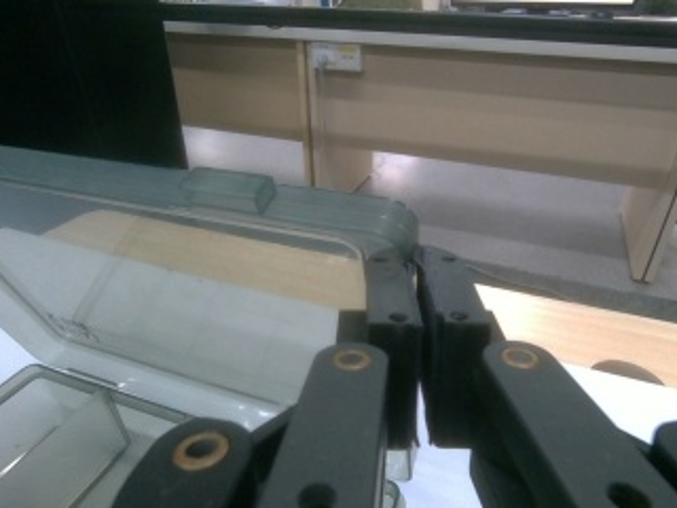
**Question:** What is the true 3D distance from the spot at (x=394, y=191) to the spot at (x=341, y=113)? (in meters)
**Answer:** around 0.606 meters

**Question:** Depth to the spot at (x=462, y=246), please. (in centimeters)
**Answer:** around 166.8 centimeters

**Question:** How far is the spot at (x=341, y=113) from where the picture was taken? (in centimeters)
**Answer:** around 159.2 centimeters

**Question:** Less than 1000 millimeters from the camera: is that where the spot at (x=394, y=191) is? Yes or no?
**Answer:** no

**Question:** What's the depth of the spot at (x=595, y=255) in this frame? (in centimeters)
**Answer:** around 159.7 centimeters

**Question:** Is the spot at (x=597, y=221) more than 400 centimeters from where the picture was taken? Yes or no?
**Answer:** no

